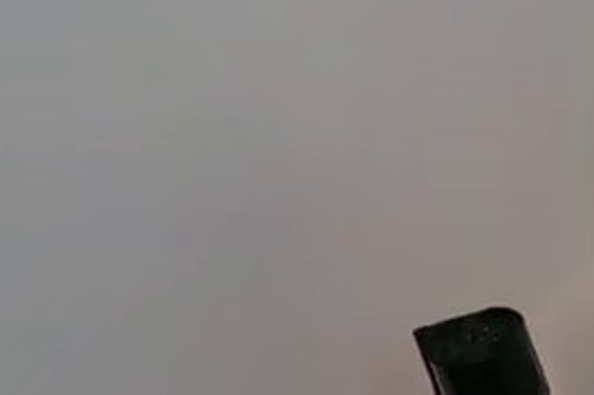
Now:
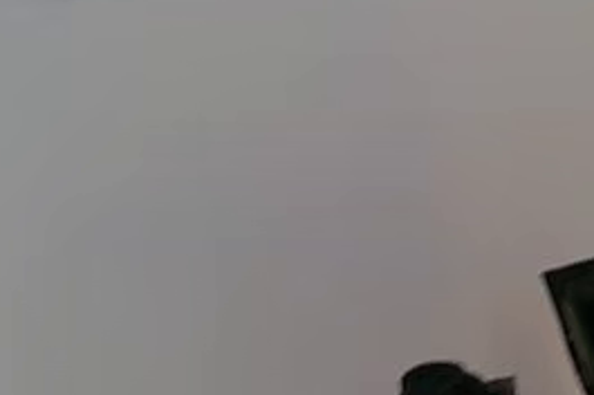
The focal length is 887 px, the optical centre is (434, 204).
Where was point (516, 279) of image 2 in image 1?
[396, 334]
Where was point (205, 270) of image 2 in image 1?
[55, 326]
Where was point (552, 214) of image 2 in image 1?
[434, 267]
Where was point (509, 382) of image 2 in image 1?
out of view
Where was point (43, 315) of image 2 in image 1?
out of view
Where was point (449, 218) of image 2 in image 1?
[325, 271]
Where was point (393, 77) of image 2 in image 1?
[267, 123]
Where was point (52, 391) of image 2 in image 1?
out of view
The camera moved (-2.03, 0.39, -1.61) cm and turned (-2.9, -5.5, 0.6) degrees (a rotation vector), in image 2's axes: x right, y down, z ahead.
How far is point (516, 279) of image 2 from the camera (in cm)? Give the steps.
In image 1: (396, 334)
Lens distortion: small
With the camera's turn undone = (396, 334) rotated by (2.9, 5.5, -0.6) degrees = (482, 288)
Parallax in x = 482 - 516 = -34 px
Pixels from centre = 482 - 434 = 48 px
Depth = (focal length * move right - pixels from centre * move ahead) / parallax = (887 * (-2.03) - 48 * (-1.61)) / (-34) = (-1800.61 - (-77.28)) / (-34) = -1723.33 / (-34) = 50.7 cm
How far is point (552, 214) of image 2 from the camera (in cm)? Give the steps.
In image 1: (434, 267)
Lens distortion: small
With the camera's turn undone = (434, 267) rotated by (2.9, 5.5, -0.6) degrees = (520, 222)
Parallax in x = 520 - 552 = -32 px
Pixels from centre = 520 - 434 = 86 px
Depth = (focal length * move right - pixels from centre * move ahead) / parallax = (887 * (-2.03) - 86 * (-1.61)) / (-32) = (-1800.61 - (-138.46)) / (-32) = -1662.15 / (-32) = 51.9 cm
